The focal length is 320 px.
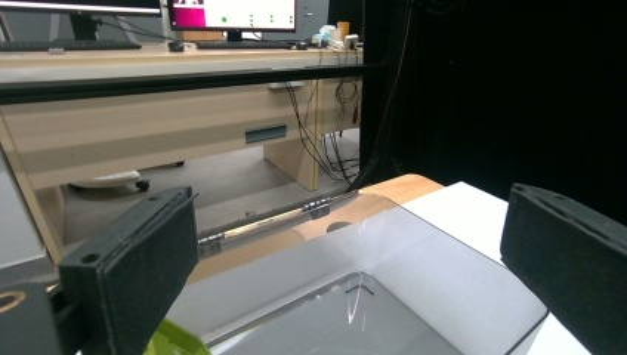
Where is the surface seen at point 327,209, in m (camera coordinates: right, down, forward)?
(0.012, 0.029, 0.296)

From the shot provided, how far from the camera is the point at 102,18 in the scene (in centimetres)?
158.2

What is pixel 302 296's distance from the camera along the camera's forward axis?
0.319m

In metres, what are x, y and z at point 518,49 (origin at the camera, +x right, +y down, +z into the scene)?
(0.711, -0.446, 1.110)

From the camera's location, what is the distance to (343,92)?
1640 millimetres

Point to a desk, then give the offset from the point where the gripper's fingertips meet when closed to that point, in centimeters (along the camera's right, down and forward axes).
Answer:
(147, 133), offset (-65.6, -17.6, 112.1)

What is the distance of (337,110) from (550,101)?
906 mm

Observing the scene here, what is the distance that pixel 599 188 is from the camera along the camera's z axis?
39.38 inches

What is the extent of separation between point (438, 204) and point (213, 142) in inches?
44.25

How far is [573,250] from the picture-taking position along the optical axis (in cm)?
7.2

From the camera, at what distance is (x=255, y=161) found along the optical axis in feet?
7.034

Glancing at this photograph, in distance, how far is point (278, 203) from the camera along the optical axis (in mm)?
1675

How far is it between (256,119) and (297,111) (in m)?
0.211

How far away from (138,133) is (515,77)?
1.408m

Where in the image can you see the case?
(172,340)

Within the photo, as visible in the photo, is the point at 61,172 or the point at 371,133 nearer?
the point at 61,172

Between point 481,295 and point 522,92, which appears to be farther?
point 522,92

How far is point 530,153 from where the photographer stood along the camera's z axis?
115.7 cm

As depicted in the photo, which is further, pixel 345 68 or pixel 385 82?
pixel 385 82
